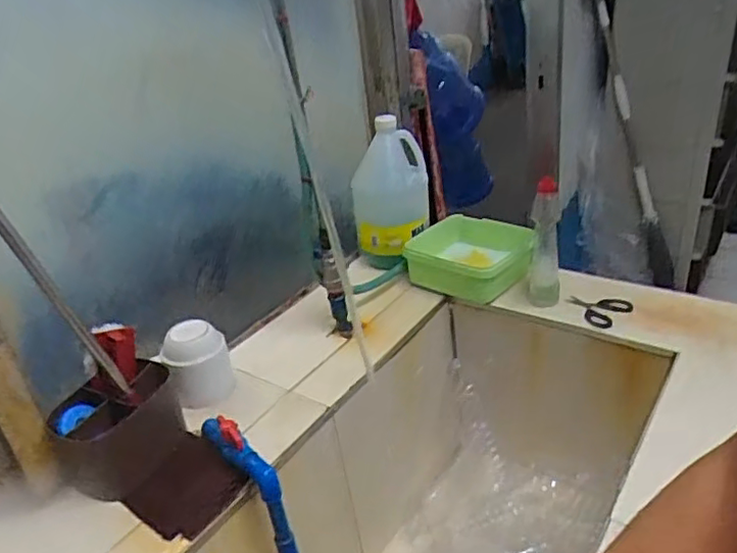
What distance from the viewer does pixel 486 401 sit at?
3.929 feet

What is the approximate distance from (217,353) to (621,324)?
671mm

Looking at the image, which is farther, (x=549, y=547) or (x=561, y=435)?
(x=561, y=435)

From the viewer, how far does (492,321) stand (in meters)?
1.148

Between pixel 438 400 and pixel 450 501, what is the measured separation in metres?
0.211

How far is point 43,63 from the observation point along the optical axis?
0.834 metres

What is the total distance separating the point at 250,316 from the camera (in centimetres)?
116.0

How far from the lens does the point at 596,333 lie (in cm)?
106.2

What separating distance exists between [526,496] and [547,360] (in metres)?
0.246

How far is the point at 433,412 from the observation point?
1328 millimetres

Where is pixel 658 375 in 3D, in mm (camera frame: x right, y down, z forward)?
(476, 163, 1024)

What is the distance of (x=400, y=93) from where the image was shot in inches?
53.80

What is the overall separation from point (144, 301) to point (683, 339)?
0.868 m

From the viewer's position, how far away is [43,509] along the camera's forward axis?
0.789 meters

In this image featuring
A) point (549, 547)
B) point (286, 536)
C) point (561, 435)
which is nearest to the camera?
point (286, 536)

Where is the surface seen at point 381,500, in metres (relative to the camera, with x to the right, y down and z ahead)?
(0.027, 0.481, 1.343)

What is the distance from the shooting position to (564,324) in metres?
1.101

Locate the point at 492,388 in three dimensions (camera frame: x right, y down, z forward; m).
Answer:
(0.236, 0.213, 1.190)

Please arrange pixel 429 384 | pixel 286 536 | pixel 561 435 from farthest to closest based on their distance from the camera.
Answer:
pixel 429 384 > pixel 561 435 > pixel 286 536

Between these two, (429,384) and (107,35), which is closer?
(107,35)

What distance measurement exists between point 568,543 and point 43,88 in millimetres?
1076

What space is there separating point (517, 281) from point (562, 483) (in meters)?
0.375
